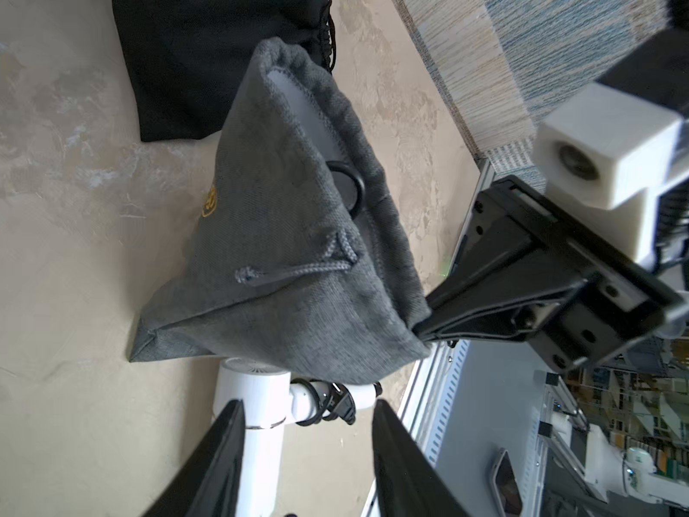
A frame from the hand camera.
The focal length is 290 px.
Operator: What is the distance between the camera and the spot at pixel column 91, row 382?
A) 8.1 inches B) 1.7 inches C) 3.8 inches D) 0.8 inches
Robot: A) 8.1 inches
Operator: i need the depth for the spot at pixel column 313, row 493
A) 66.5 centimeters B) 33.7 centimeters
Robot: B) 33.7 centimeters
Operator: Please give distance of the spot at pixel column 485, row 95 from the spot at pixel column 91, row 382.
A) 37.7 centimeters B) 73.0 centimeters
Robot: B) 73.0 centimeters
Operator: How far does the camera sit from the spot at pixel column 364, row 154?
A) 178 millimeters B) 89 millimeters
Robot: A) 178 millimeters
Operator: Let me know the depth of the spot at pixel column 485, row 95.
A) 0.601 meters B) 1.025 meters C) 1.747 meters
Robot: A) 0.601 meters
